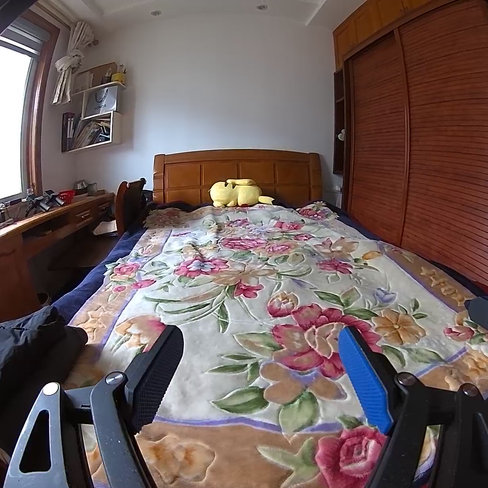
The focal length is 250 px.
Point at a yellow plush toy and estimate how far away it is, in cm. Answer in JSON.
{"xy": [236, 192], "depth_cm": 166.0}
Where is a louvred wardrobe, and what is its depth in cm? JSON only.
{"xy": [445, 159], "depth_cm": 75.3}
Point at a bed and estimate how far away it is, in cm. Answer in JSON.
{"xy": [238, 170], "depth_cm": 182.7}
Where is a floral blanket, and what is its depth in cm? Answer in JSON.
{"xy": [250, 301], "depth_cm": 67.7}
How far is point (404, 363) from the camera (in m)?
0.420
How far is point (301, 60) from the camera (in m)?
1.548
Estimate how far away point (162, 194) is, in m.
1.776
